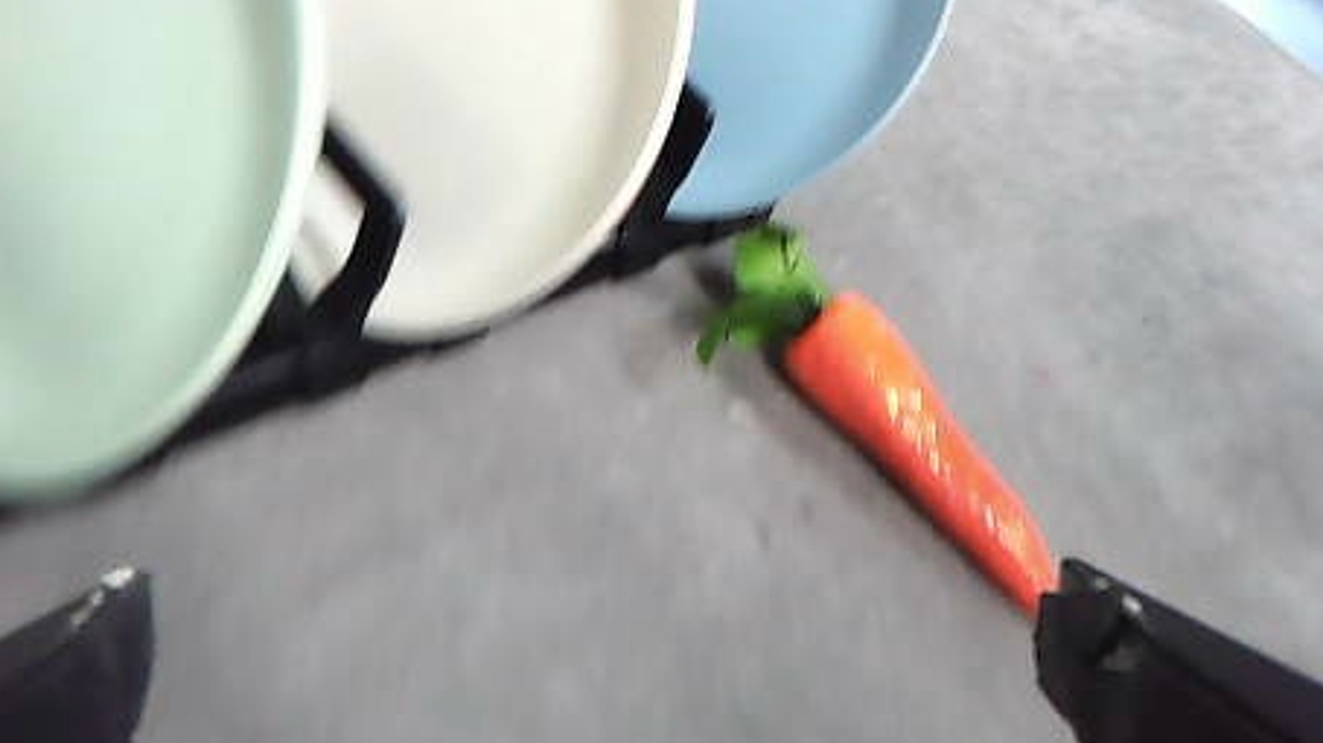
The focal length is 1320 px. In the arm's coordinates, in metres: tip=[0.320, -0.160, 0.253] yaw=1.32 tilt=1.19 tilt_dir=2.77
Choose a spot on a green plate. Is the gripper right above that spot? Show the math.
Green plate: at (59, 109)
Where the gripper would land: below the picture
Error right in the picture: about -0.122 m
Error up in the picture: about 0.249 m
Picture right, in the arm's axes = (cos(yaw), sin(yaw)) = (cos(1.32), sin(1.32)) = (0.248, 0.969)
Picture up, in the arm's axes = (-sin(yaw), cos(yaw)) = (-0.969, 0.248)
Move = error right * picture right + error up * picture up = -0.122 * (0.248, 0.969) + 0.249 * (-0.969, 0.248) = (-0.272, -0.056) m
Target = tip + move = (0.320, -0.160) + (-0.272, -0.056) = (0.048, -0.216) m
Distance to move = sqrt((-0.272)^2 + (-0.056)^2) = 0.278 m
Lined up (within 0.02 m)? 0.278 >= 0.02, so no
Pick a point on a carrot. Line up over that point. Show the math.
Carrot: at (913, 438)
Where the gripper would land: below the picture
Error right in the picture: about 0.180 m
Error up in the picture: about 0.254 m
Picture right, in the arm's axes = (cos(yaw), sin(yaw)) = (cos(1.32), sin(1.32)) = (0.248, 0.969)
Picture up, in the arm's axes = (-sin(yaw), cos(yaw)) = (-0.969, 0.248)
Move = error right * picture right + error up * picture up = 0.180 * (0.248, 0.969) + 0.254 * (-0.969, 0.248) = (-0.201, 0.237) m
Target = tip + move = (0.320, -0.160) + (-0.201, 0.237) = (0.119, 0.077) m
Distance to move = sqrt((-0.201)^2 + 0.237^2) = 0.311 m
Lined up before moving (within 0.02 m)? 0.311 >= 0.02, so no
